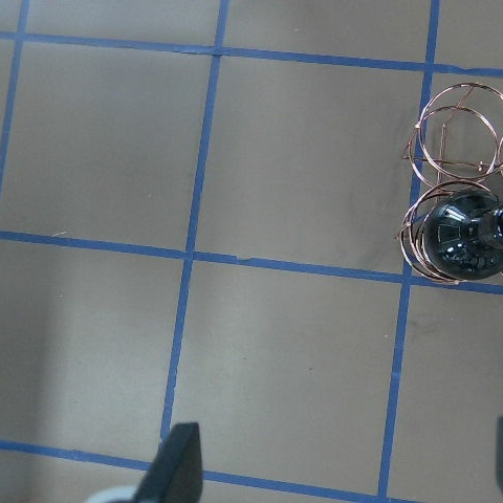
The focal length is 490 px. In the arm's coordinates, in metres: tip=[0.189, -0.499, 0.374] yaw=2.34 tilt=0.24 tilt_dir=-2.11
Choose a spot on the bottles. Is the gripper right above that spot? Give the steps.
Bottles: pixel (464, 237)
Spot straight below the gripper: (344, 344)
Error right in the picture ≈ 0.088 m
Error up in the picture ≈ 0.088 m
Picture right, in the arm's axes = (cos(yaw), sin(yaw)) = (cos(2.34), sin(2.34)) = (-0.696, 0.718)
Picture up, in the arm's axes = (-sin(yaw), cos(yaw)) = (-0.718, -0.696)
Move = error right × picture right + error up × picture up = 0.088 × (-0.696, 0.718) + 0.088 × (-0.718, -0.696) = (-0.124, 0.002) m
Goal = tip + move = (0.189, -0.499) + (-0.124, 0.002) = (0.065, -0.497) m
Distance to move = √((-0.124)² + 0.002²) = 0.124 m
Lined up (within 0.02 m)? 0.124 ≥ 0.02, so no
